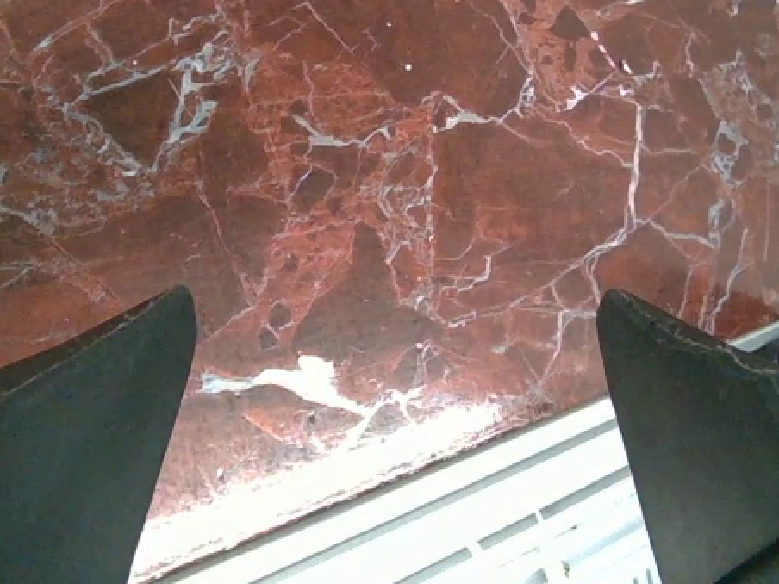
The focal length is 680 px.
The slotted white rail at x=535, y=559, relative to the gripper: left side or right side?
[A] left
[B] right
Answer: B
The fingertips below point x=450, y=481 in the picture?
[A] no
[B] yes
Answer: A
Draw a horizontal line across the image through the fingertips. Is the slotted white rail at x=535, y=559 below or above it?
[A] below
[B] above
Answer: A
